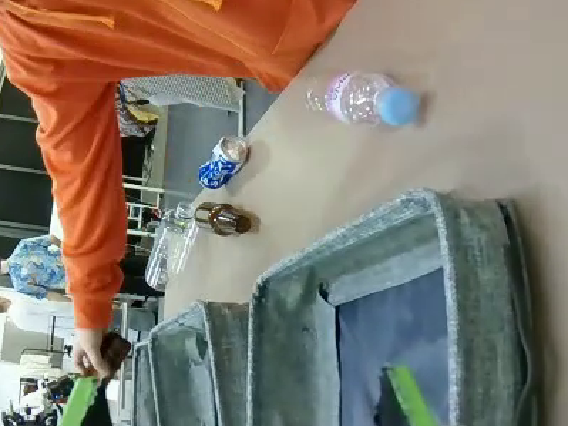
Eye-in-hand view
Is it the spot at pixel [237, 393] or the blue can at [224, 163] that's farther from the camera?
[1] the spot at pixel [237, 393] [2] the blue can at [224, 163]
[2]
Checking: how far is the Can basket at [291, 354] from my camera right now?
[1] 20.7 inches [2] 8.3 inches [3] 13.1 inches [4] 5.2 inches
[1]
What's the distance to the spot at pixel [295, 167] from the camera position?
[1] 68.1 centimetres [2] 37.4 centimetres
[1]
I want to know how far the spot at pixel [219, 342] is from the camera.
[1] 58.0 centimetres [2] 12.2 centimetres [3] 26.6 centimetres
[1]
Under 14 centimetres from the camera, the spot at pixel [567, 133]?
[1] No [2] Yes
[1]
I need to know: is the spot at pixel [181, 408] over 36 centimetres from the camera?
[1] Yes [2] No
[1]
